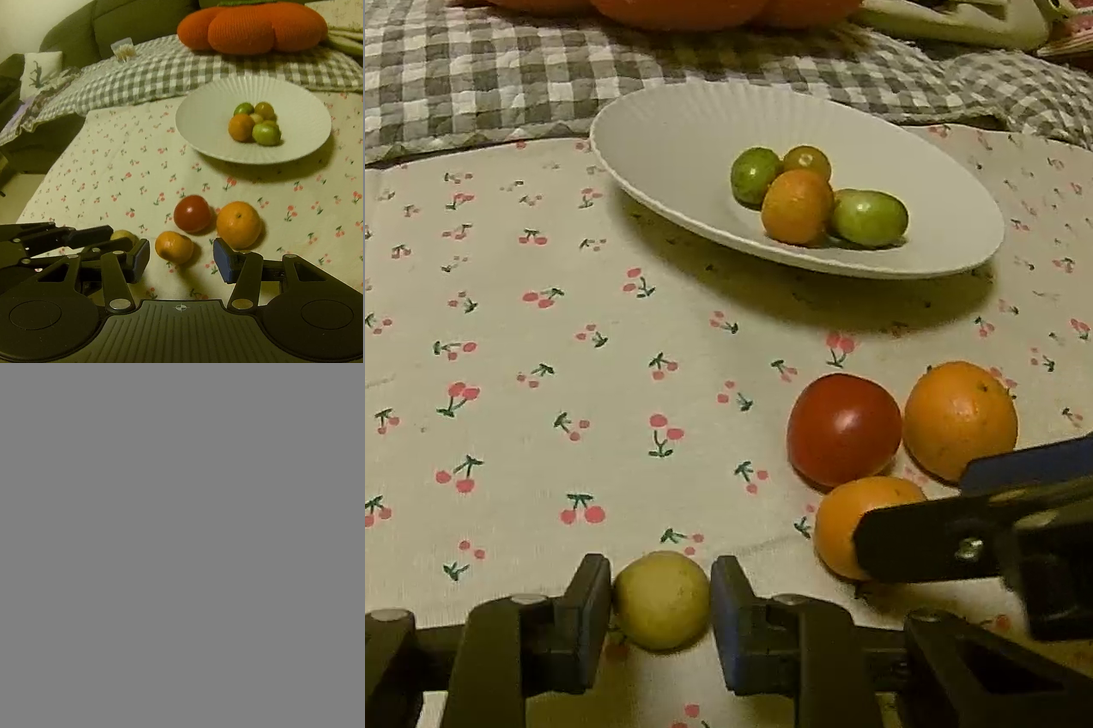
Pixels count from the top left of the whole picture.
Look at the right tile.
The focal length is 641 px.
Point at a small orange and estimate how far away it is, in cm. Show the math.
Position in the image: (842, 523)
Edge pixels: (826, 569), (890, 475)
Apparent size = √((890 - 826)² + (569 - 475)²) = 114 px
Physical size ≈ 3.2 cm
Distance = focal length · physical size / apparent size = 641 · 3.2 / 114 = 18.0 cm
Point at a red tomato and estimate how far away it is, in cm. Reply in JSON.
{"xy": [844, 429], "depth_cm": 19.2}
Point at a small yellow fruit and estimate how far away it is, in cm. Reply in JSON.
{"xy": [662, 599], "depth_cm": 15.6}
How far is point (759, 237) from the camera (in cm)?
28.8
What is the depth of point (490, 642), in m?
0.088
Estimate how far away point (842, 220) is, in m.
0.277
